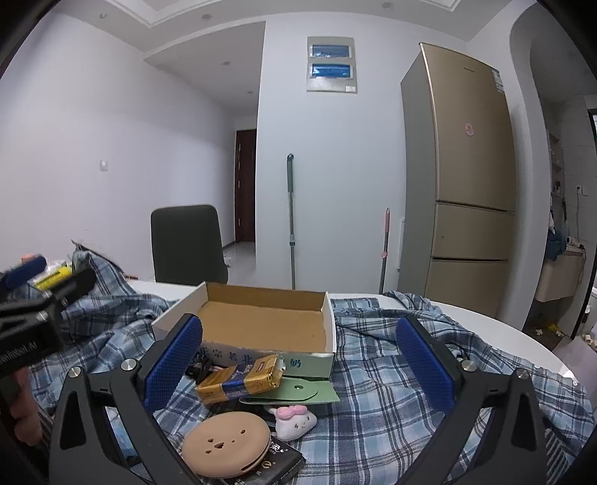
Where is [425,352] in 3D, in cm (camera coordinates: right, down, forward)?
(5.1, 4.1, 7.5)

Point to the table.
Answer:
[522,336]

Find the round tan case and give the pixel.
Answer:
(226, 444)

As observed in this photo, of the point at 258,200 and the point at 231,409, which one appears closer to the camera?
the point at 231,409

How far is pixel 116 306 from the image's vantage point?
28.0cm

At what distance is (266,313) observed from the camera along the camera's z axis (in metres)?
0.402

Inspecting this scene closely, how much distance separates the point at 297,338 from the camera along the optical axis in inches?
13.14

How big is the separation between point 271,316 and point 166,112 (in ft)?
8.529

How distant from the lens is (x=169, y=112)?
1.927 m

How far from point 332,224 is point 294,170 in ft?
1.342

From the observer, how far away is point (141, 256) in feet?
6.128

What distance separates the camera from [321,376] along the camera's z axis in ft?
0.802

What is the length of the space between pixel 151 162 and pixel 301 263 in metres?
1.822

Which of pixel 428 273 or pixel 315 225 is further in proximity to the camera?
pixel 315 225

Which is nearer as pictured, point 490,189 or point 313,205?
point 490,189

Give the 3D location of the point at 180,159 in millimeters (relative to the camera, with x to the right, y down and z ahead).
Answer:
(-1410, -1080, 2354)

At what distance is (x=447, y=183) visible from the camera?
802 mm

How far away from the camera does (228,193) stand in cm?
389.8

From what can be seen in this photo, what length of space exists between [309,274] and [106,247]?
5.475 feet
